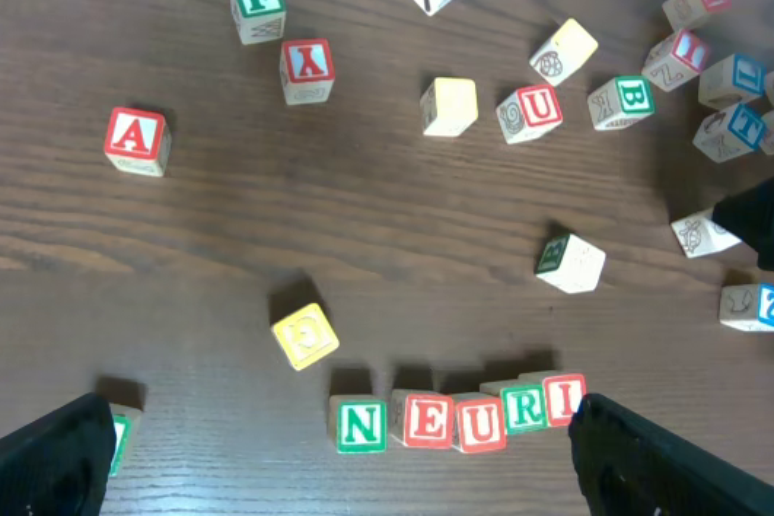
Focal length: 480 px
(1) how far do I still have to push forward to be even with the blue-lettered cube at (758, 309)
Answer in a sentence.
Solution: Projected onto the approach axis, the distance from the fingertips to the blue-lettered cube at (758, 309) comes to 22.1 centimeters.
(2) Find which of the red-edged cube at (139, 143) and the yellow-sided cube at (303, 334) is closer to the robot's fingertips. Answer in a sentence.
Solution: Of the red-edged cube at (139, 143) and the yellow-sided cube at (303, 334), the fingers are closer to the yellow-sided cube.
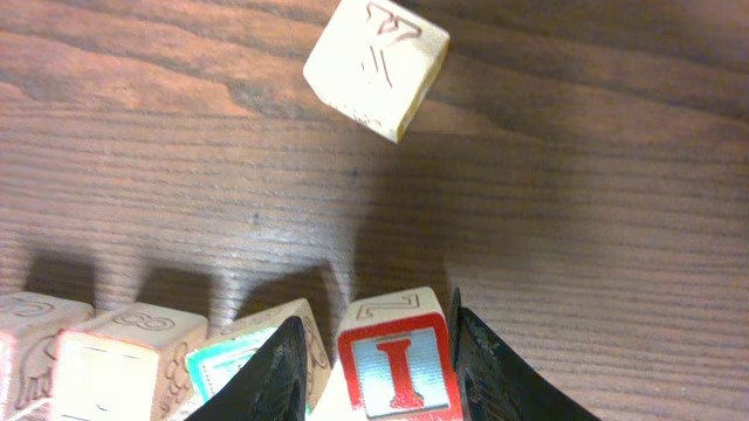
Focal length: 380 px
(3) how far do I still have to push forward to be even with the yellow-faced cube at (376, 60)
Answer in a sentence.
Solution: Projected onto the approach axis, the distance from the fingertips to the yellow-faced cube at (376, 60) comes to 3.6 centimeters.
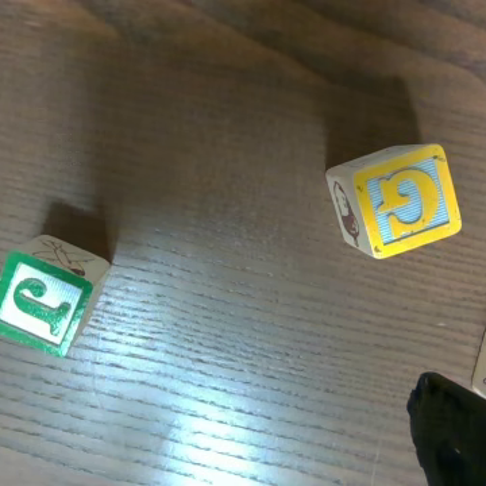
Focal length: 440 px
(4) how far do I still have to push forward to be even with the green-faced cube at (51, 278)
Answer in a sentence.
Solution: Projected onto the approach axis, the distance from the fingertips to the green-faced cube at (51, 278) comes to 5.3 centimeters.
